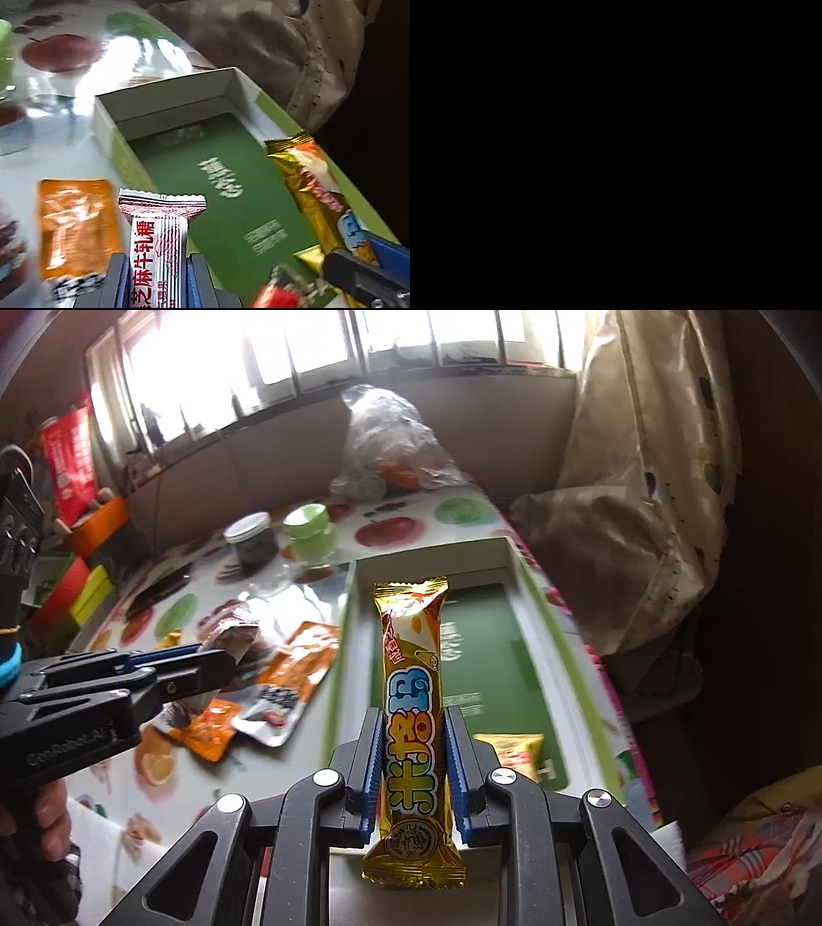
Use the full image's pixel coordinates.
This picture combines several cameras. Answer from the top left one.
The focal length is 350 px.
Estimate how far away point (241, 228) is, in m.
0.245
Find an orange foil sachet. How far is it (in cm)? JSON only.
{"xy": [74, 232], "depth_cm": 21.6}
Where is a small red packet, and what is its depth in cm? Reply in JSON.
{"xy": [279, 296], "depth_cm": 19.4}
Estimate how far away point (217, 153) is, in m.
0.288
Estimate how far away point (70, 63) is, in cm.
34.7
